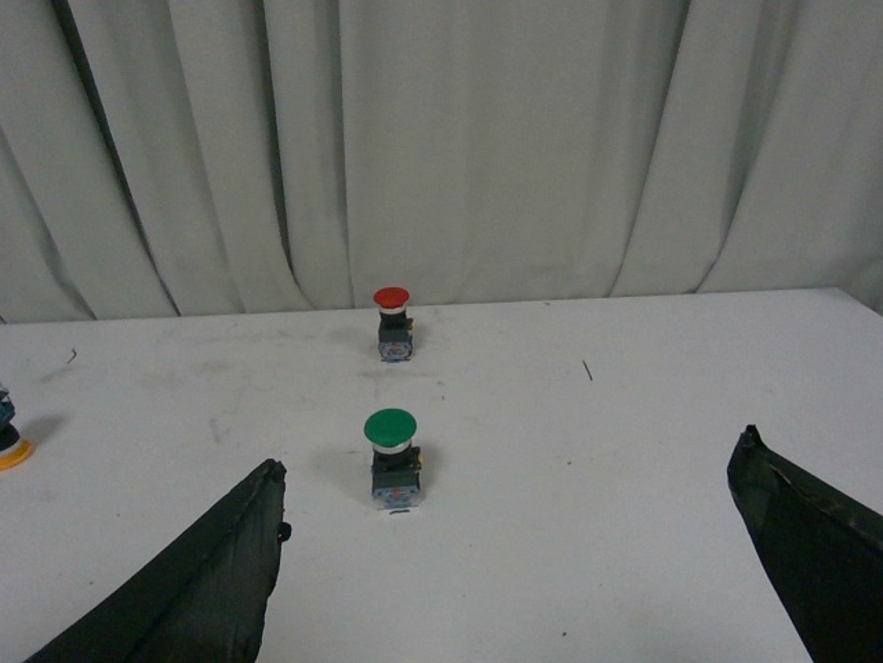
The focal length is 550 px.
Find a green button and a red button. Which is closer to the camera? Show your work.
Green button: at (391, 427), depth ≈ 39.2 cm
Red button: at (391, 297), depth ≈ 57.8 cm
Compare the depths: 39.2 < 57.8
Closer: green button
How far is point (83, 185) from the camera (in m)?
0.593
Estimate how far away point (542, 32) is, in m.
0.522
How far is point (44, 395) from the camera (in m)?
0.572
